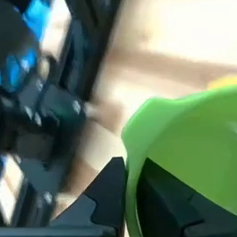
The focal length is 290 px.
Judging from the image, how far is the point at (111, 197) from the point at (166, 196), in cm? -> ~1.4 centimetres
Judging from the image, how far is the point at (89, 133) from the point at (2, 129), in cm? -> ~9.3 centimetres
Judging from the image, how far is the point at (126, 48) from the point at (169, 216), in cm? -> ~25.2 centimetres
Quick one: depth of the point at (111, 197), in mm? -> 71 millimetres, roughly.
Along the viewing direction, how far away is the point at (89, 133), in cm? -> Close to 32.5 centimetres.
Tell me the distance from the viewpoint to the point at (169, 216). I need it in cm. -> The camera is 6.7 centimetres from the point at (169, 216).
